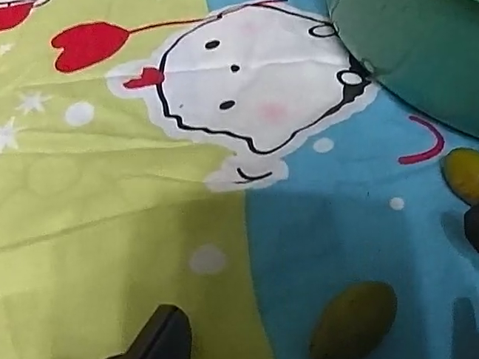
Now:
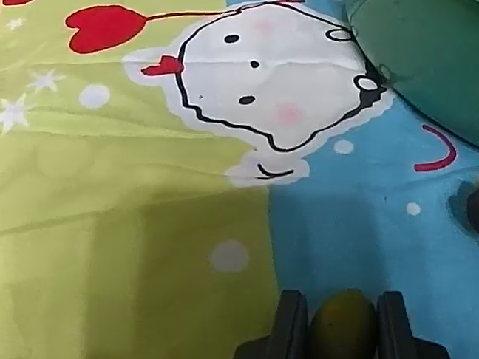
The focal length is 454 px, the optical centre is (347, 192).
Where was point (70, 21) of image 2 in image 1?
[56, 42]
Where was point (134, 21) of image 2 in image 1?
[118, 35]
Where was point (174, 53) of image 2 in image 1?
[155, 64]
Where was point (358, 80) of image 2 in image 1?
[342, 75]
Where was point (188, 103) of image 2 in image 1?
[169, 112]
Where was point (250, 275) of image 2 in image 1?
[229, 280]
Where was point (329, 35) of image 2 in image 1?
[312, 32]
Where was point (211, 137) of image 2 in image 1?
[191, 145]
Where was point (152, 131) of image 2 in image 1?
[135, 143]
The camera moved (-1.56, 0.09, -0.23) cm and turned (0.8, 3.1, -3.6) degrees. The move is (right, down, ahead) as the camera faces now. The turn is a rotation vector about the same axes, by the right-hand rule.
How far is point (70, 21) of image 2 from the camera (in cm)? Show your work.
In image 1: (56, 42)
Lens distortion: too large to triangulate
Depth ≈ 18.0 cm
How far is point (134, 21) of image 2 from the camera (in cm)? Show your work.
In image 1: (118, 35)
Lens distortion: too large to triangulate
Depth ≈ 19.2 cm
